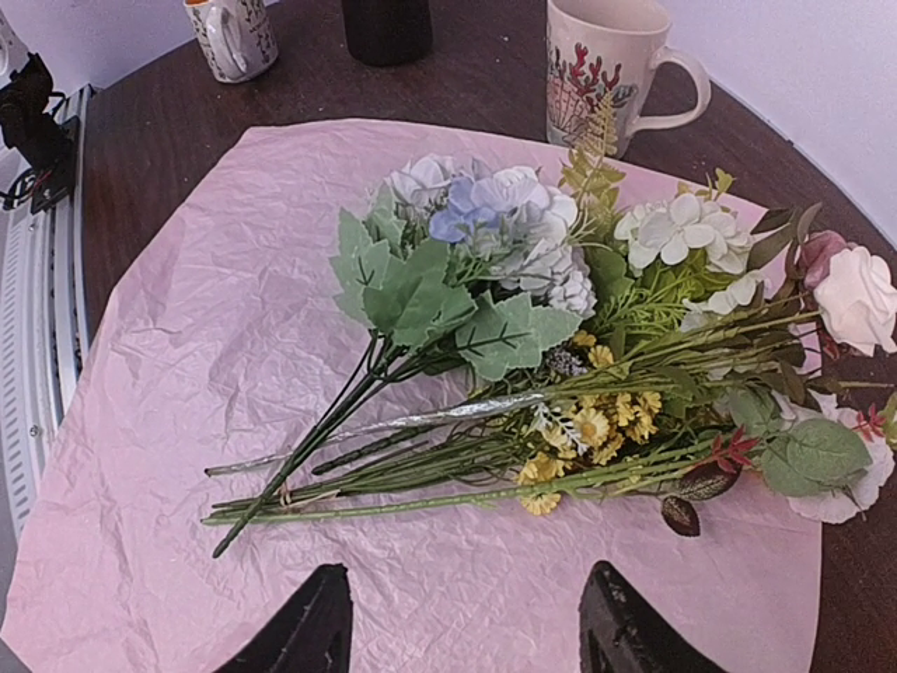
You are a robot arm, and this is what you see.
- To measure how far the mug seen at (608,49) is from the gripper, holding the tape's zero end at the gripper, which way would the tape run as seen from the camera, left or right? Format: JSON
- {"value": "right"}
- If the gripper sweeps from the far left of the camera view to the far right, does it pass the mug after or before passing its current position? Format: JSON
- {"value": "after"}
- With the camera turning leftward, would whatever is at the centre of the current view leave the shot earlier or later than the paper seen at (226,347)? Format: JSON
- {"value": "earlier"}
